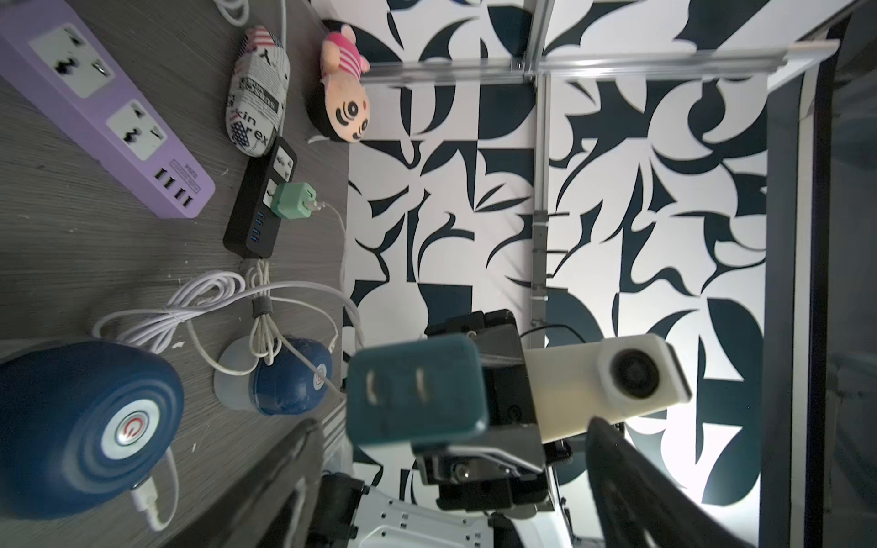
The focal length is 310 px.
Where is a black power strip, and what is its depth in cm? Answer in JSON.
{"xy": [261, 204], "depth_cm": 39.1}
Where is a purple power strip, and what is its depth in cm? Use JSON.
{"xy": [104, 109], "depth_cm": 22.6}
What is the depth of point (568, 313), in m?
0.719
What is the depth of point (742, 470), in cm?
67.0
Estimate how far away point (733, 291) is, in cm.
68.4
